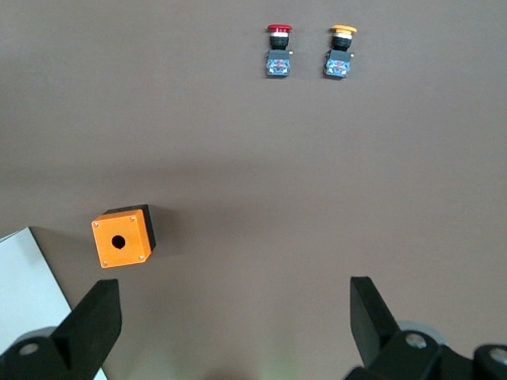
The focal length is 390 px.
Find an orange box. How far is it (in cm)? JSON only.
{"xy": [124, 239], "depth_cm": 60.5}
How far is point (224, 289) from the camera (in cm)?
68.1
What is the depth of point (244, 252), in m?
0.672
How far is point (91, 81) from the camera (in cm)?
63.5
